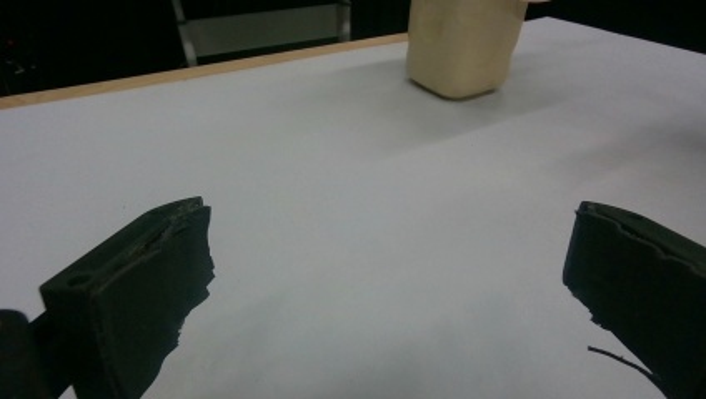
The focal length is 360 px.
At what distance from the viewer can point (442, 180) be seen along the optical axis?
0.808 feet

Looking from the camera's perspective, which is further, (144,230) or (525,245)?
(525,245)

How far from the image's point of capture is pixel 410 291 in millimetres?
175

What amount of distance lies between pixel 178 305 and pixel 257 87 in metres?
0.329

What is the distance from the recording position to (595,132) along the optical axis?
303mm

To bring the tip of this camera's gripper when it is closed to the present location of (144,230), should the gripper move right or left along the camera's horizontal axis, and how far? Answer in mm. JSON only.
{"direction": "left", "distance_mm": 51}

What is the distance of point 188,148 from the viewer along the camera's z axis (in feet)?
0.896

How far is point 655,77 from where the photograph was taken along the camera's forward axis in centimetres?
40.1

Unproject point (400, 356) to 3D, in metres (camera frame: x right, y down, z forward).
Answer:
(0.020, 0.065, 0.150)

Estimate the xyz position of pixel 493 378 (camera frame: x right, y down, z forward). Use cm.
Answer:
(5.6, 7.1, 14.4)

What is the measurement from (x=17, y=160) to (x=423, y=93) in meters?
0.336

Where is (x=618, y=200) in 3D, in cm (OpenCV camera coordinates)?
(17.2, 0.0, 23.2)

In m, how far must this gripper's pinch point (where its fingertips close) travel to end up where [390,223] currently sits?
0.100

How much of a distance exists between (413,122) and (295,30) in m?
1.635

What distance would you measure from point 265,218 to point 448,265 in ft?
0.352

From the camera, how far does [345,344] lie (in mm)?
154

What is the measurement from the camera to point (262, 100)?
1.120ft

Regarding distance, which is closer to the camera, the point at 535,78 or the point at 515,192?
the point at 515,192

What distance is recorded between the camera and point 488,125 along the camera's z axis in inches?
12.18

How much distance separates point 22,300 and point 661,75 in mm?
589

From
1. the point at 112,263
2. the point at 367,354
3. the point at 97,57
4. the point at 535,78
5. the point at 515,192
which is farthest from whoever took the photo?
the point at 97,57

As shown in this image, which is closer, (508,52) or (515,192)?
(515,192)

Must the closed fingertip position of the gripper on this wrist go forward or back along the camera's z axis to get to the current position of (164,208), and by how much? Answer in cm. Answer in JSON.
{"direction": "back", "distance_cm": 3.2}

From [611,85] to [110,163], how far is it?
477 mm

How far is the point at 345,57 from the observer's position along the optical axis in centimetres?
44.3

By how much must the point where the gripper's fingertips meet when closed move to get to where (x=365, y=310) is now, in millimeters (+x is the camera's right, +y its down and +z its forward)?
(-4, 44, 54)

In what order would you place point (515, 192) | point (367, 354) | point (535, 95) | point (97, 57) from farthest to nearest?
1. point (97, 57)
2. point (535, 95)
3. point (515, 192)
4. point (367, 354)
